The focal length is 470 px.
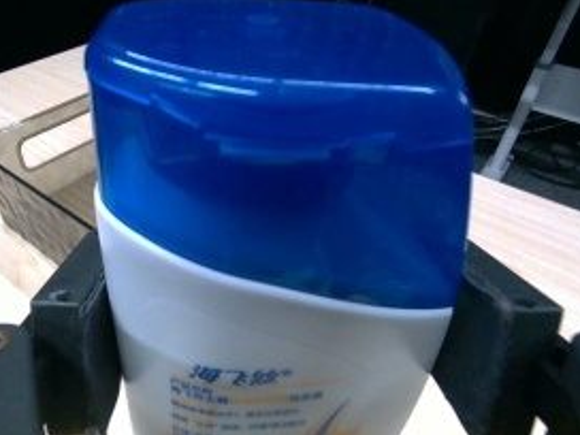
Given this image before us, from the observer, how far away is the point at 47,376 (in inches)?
2.62

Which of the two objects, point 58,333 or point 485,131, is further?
point 485,131

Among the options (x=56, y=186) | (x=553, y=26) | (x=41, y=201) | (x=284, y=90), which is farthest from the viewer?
(x=553, y=26)

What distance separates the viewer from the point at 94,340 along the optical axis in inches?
2.69

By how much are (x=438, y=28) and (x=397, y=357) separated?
1438 mm

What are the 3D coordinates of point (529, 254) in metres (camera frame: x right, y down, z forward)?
(0.188, 0.030, 0.397)

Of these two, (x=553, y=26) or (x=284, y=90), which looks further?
(x=553, y=26)

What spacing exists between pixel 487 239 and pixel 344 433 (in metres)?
0.360

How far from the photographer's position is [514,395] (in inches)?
3.00

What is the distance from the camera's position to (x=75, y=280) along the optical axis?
0.234 feet

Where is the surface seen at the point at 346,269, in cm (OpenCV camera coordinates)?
(0.7, 0.7, 6.3)

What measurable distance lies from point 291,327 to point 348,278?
1.0 centimetres

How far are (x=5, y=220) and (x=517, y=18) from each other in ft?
5.841

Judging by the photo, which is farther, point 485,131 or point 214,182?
point 485,131

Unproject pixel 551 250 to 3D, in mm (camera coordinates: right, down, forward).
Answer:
(207, 27, 404)

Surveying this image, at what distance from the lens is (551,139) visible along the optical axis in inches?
69.91

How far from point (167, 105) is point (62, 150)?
0.453m

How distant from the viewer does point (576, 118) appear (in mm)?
1446

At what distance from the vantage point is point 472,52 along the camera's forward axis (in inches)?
51.93

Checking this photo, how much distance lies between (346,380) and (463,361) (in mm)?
23

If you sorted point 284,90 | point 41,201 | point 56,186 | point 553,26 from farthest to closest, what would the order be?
1. point 553,26
2. point 56,186
3. point 41,201
4. point 284,90

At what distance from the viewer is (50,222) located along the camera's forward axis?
29.2cm

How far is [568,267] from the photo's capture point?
390 millimetres
